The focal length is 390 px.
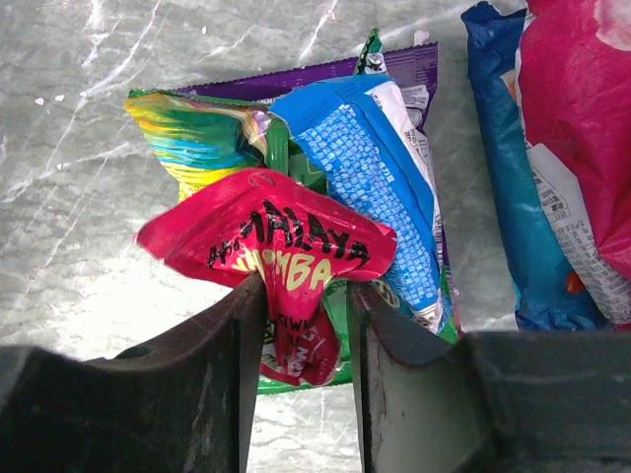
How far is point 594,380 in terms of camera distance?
0.107 feet

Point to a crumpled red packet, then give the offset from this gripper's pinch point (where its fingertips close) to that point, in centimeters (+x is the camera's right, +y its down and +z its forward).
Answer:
(266,246), offset (-1.5, -1.3, -2.6)

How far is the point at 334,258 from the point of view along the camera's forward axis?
124mm

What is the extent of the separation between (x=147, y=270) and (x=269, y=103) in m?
0.126

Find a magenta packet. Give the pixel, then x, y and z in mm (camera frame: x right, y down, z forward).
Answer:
(582, 128), at (95, -39, 140)

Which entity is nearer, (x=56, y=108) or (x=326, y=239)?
(x=326, y=239)

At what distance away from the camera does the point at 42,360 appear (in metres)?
0.034

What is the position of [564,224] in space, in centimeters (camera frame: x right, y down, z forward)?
(10.9, -0.4, 17.3)

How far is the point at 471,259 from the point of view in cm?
23.4

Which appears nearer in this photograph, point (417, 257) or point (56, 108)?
point (417, 257)

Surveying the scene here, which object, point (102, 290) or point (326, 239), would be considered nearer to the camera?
point (326, 239)

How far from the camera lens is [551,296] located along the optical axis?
19.6 centimetres

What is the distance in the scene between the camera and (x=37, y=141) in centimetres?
21.3

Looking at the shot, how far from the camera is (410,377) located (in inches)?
2.01

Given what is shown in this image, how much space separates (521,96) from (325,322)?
126 mm

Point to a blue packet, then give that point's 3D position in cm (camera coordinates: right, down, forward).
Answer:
(513, 197), at (9.7, -1.8, 19.6)

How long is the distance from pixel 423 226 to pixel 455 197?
100 millimetres

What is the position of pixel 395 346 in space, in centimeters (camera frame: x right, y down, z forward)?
(1.5, 2.3, 7.7)

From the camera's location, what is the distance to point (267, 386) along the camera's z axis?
21.0cm

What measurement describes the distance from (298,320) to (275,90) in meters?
0.115
